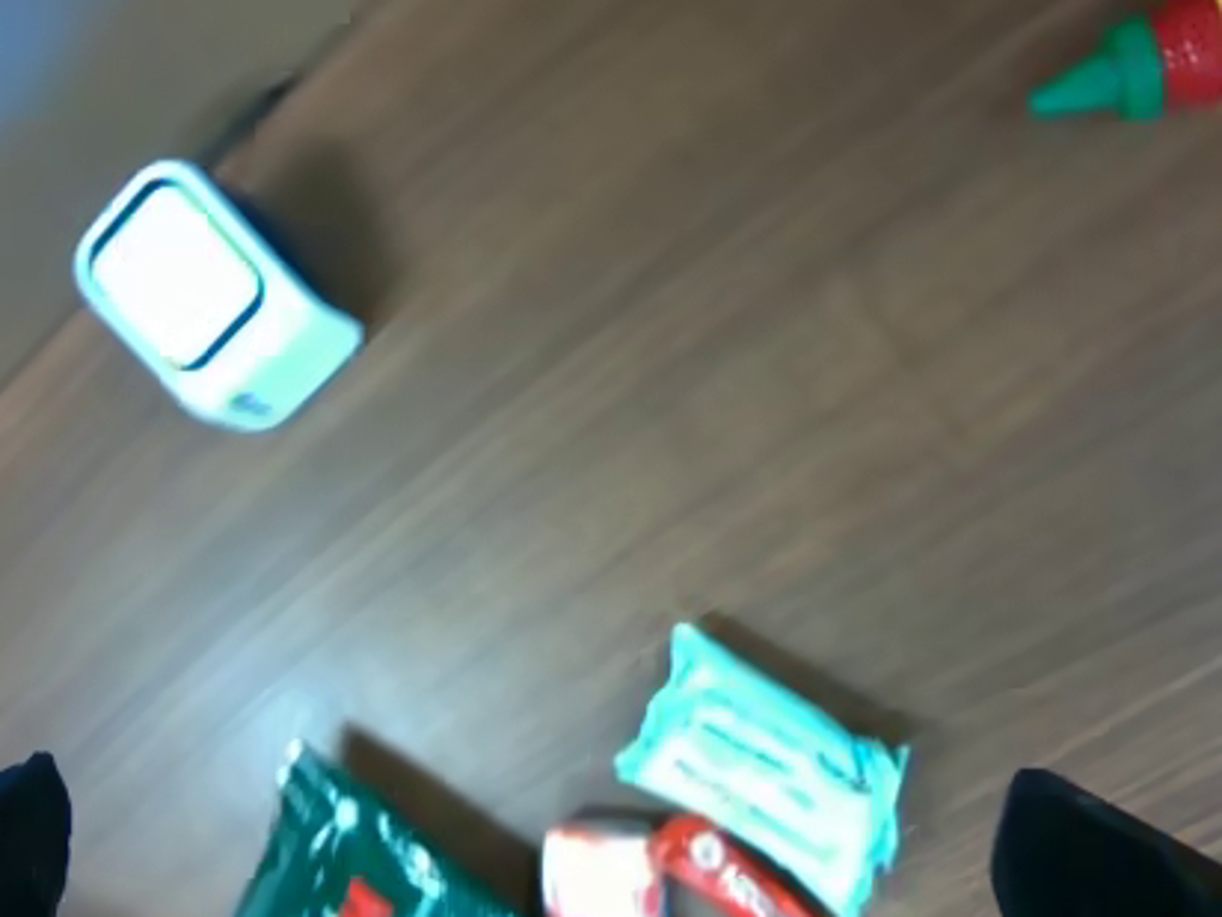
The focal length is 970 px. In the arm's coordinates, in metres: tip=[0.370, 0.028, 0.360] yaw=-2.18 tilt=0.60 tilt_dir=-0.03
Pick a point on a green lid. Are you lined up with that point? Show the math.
Green lid: at (1116, 81)
Going straight down, the gripper lands at: (816, 583)
Gap right in the image ≈ 0.122 m
Gap up in the image ≈ 0.206 m
Image right, in the arm's axes = (cos(yaw), sin(yaw)) = (cos(-2.18), sin(-2.18)) = (-0.572, -0.820)
Image up, in the arm's axes = (-sin(yaw), cos(yaw)) = (0.820, -0.572)
Move = gap right · image right + gap up · image up = 0.122 · (-0.572, -0.820) + 0.206 · (0.820, -0.572) = (0.099, -0.218) m
Target = tip + move = (0.370, 0.028) + (0.099, -0.218) = (0.469, -0.190) m
Length of the move = √(0.099² + (-0.218)²) = 0.239 m
Lined up (within 0.02 m)? 0.239 ≥ 0.02, so no
